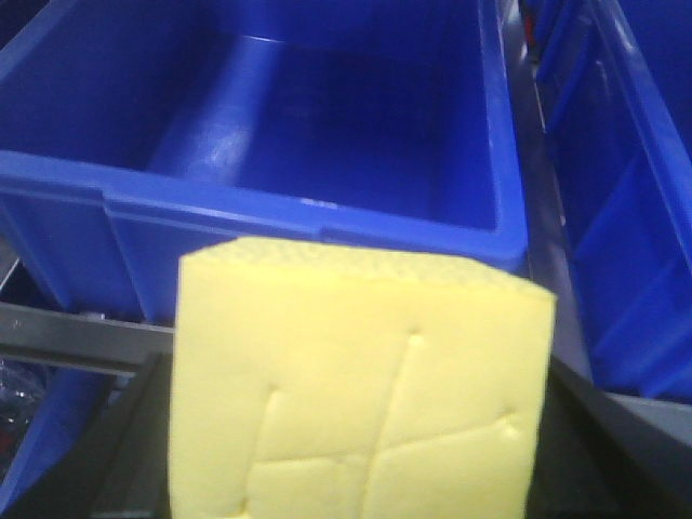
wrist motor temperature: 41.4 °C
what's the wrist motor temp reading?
41.4 °C
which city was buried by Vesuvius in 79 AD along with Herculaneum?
Pompeii was buried by the same eruption.
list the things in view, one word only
bins
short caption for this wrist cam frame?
Grooved yellow object near blue bins
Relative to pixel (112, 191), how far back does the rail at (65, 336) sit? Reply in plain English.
The rail at (65, 336) is farther by 5.9 inches.
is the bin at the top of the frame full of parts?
No, the visible part of that bin looks empty.
